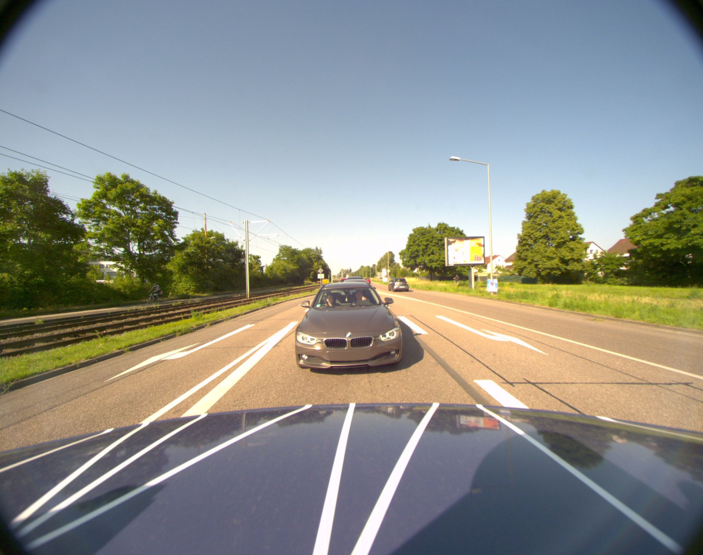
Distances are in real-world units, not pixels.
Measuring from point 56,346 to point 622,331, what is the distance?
17647mm

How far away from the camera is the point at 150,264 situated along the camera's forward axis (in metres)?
23.7

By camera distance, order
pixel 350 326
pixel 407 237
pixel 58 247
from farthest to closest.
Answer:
pixel 407 237, pixel 58 247, pixel 350 326

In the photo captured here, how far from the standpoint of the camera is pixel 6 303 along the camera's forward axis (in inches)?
579

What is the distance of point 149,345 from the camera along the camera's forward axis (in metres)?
6.81

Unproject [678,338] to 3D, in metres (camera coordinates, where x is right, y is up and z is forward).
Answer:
(8.81, -1.57, 6.67)

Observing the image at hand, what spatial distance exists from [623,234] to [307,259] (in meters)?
68.8

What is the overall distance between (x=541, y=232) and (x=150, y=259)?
168ft

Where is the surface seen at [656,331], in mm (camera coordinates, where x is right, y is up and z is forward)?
(8895, -1490, 7235)

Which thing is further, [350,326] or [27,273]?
[27,273]

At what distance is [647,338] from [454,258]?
18.0 m

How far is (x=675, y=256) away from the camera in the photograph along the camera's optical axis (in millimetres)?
26650

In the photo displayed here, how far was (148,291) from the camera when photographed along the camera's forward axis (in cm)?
2423

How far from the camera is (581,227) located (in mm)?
36742

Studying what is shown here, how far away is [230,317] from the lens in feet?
36.3

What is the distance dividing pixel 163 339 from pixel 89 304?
19351mm

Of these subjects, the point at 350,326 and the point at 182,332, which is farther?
the point at 182,332

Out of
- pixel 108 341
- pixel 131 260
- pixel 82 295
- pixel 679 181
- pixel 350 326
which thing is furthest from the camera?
pixel 679 181

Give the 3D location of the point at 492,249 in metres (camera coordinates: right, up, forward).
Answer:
(9.88, 2.16, 17.51)

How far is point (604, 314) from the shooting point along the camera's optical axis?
30.9 feet

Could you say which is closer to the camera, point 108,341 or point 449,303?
point 108,341

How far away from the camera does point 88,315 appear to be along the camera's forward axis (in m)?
14.7

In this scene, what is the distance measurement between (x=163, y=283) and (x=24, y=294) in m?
10.3
